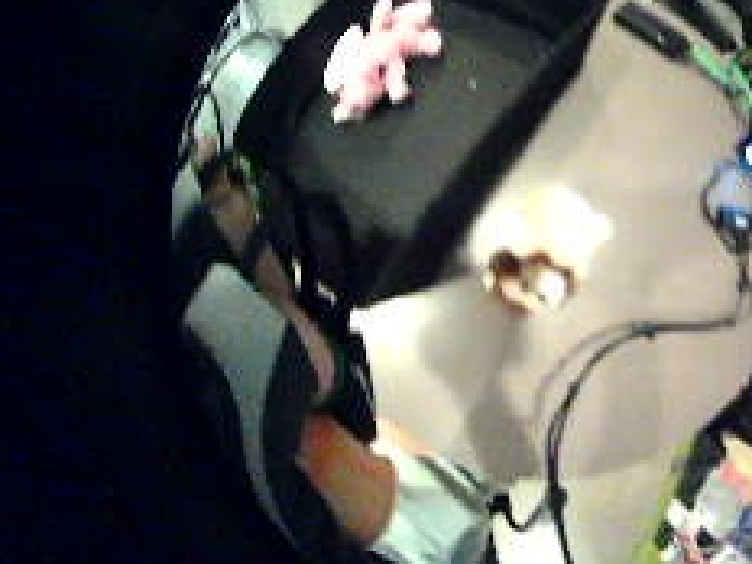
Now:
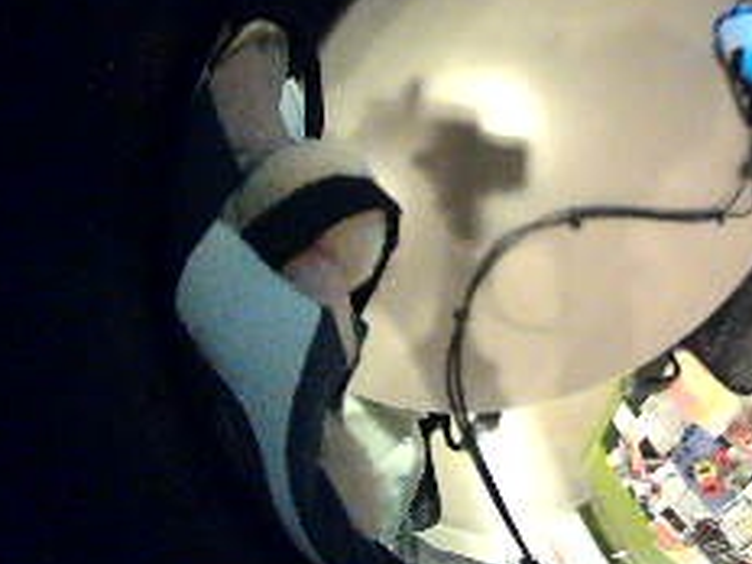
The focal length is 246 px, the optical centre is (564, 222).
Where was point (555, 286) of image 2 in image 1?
[602, 387]
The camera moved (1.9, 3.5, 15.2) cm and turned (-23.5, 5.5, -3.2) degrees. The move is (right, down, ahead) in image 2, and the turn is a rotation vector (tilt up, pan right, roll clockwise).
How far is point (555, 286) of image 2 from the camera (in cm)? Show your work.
In image 1: (602, 387)
Lens distortion: too large to triangulate
Depth ≈ 20.3 cm
